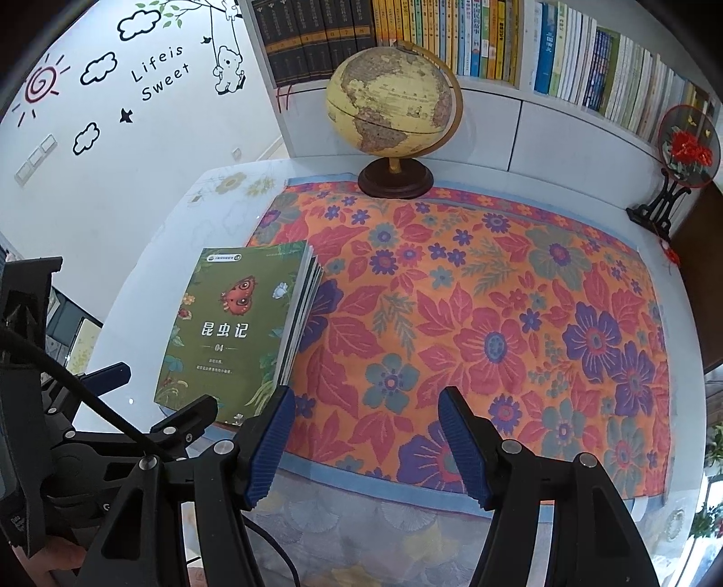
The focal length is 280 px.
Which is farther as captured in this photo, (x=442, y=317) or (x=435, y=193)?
(x=435, y=193)

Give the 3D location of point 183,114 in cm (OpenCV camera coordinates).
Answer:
(-106.5, -120.4, 103.7)

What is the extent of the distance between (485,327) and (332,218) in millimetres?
279

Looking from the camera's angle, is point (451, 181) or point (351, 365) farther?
point (451, 181)

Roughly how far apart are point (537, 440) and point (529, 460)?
23.6 cm

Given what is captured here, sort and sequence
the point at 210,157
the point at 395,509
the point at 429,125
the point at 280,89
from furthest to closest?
the point at 210,157
the point at 280,89
the point at 429,125
the point at 395,509

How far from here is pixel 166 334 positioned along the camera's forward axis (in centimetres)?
37.2

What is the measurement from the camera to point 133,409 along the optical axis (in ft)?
1.030

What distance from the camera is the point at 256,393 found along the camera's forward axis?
0.795 ft

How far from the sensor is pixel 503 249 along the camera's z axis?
35.9 centimetres

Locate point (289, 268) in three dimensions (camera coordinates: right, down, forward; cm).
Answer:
(-8.5, -5.7, 30.7)

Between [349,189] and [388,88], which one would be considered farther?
[349,189]

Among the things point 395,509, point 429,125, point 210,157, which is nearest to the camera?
point 395,509

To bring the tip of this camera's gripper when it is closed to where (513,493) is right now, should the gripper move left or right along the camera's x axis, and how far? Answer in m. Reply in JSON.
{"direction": "right", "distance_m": 0.040}

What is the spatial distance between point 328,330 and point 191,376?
17.3 cm

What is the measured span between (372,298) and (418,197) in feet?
0.733

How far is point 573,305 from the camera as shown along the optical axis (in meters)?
0.304

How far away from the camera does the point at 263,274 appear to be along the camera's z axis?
313 mm

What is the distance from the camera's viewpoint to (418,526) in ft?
0.715

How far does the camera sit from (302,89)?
402 millimetres

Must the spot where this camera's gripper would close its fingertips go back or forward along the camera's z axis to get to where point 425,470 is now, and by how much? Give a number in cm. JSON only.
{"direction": "forward", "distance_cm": 11.6}

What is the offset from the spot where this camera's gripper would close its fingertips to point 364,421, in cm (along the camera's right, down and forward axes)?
(0.0, 7.1, 14.9)

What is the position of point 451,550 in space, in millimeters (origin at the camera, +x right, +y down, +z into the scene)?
(89, 235, 198)

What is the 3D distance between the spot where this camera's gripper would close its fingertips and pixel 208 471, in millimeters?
81

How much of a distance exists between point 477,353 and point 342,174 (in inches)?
16.33

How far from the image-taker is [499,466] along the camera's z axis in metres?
0.071

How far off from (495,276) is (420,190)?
0.678 ft
